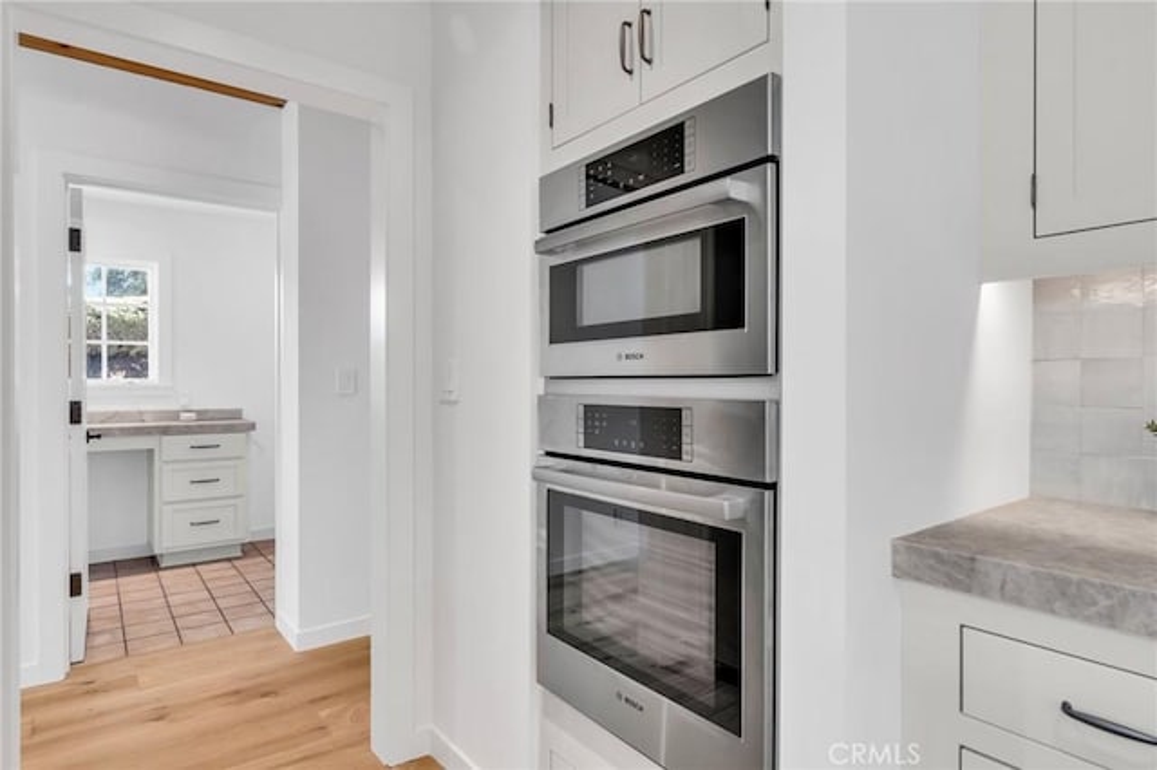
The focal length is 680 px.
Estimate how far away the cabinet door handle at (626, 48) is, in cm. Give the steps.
Edge pixels: (626, 20), (627, 75)
Physical size ≈ 11.4 cm
Size in the image = √((627 - 626)² + (75 - 20)²) = 55 px
Depth = focal length × physical size / size in the image = 680 × 11.4 / 55 = 140.9 cm
